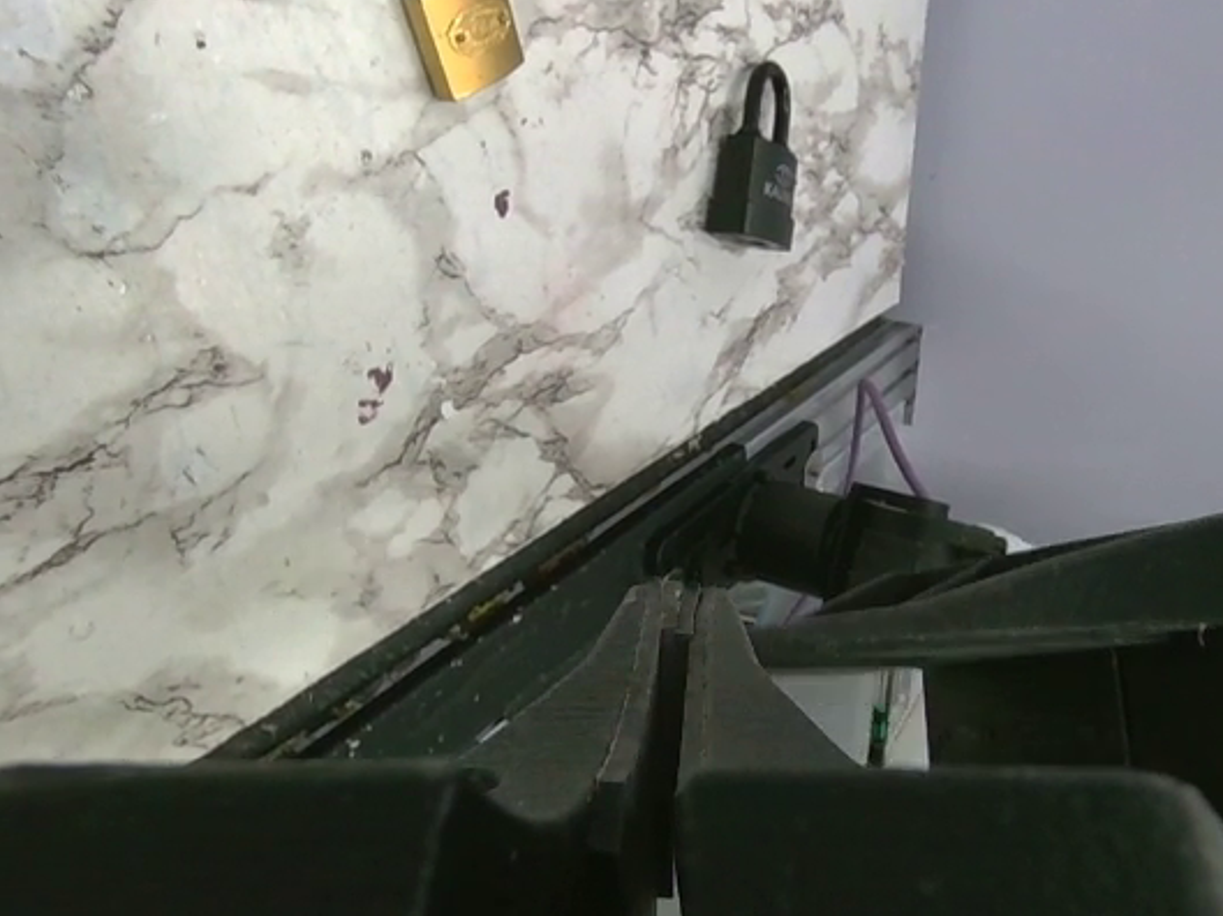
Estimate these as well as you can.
[request] Tap the brass padlock at (463, 19) on its right side, camera view. Does the brass padlock at (463, 19) end up farther or closer, relative to the black padlock at (757, 158)?
(A) closer
(B) farther
[reply] (B) farther
[request] If the robot finishes with the black padlock at (757, 158) and moves on to the brass padlock at (463, 19), is its sideways motion in the image to the left or right?
(A) right
(B) left
[reply] (B) left
